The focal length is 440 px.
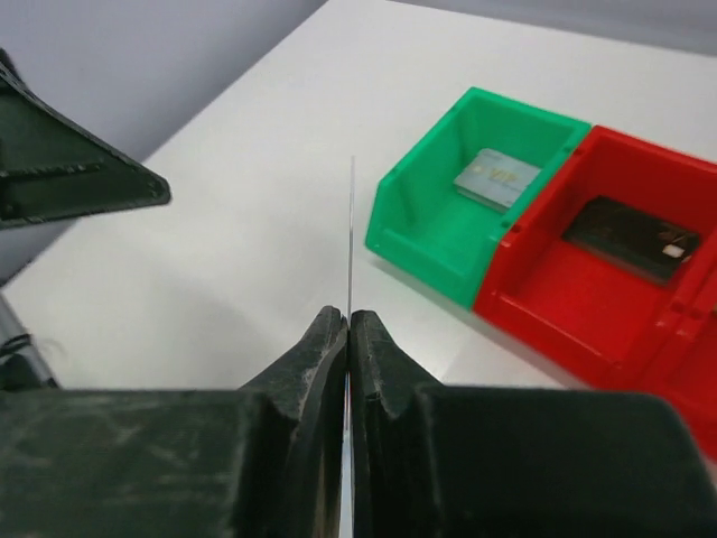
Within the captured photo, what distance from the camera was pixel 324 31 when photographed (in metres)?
0.70

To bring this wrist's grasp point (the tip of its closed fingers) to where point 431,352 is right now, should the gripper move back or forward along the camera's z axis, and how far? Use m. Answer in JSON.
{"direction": "forward", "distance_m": 0.227}

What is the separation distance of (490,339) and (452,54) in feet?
1.34

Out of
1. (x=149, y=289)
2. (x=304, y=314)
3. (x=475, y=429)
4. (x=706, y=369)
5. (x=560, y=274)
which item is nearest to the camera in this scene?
(x=475, y=429)

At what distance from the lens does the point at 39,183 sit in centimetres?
21.1

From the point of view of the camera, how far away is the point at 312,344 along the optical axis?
107 mm

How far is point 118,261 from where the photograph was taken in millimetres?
542

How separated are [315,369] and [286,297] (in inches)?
14.16

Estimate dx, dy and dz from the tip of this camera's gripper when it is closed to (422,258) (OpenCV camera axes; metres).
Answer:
(0.060, -0.025, 0.229)

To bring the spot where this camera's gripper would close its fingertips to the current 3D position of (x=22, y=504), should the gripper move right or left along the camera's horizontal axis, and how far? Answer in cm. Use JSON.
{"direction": "left", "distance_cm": 1.9}

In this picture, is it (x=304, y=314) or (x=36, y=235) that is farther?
(x=36, y=235)

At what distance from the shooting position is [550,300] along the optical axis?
369 millimetres

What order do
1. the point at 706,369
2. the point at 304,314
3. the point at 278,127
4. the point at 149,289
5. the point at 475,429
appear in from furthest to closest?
the point at 278,127, the point at 149,289, the point at 304,314, the point at 706,369, the point at 475,429

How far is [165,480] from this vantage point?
0.03 m

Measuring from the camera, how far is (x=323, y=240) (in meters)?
0.47

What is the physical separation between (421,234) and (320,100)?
284mm

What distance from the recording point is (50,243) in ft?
2.13

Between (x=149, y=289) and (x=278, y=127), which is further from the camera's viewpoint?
(x=278, y=127)

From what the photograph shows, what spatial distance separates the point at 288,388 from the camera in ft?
0.26

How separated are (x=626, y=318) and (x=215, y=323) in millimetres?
374

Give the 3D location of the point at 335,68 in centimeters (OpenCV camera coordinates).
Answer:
(-2.9, -28.6, 63.7)

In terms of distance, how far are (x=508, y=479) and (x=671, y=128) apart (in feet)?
1.73

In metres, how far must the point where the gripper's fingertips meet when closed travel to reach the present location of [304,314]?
0.28

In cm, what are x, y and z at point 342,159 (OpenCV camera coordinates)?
(-1.6, -12.8, 53.1)

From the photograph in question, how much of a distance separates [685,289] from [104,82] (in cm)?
70.8

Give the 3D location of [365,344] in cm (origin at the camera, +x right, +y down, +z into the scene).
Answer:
(0.2, 1.9, 10.7)

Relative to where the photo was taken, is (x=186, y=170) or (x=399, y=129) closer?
(x=399, y=129)
